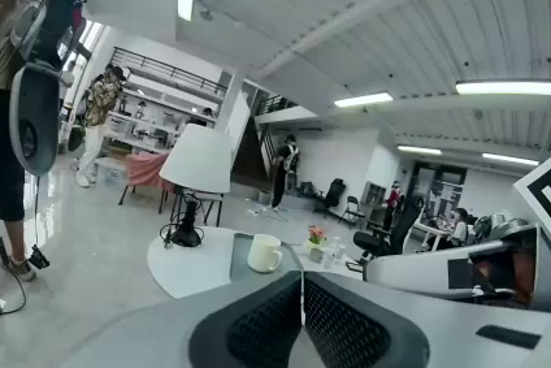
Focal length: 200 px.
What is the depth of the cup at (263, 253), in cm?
56.4
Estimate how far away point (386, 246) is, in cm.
202.2
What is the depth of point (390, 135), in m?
5.00
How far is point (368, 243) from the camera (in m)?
2.10
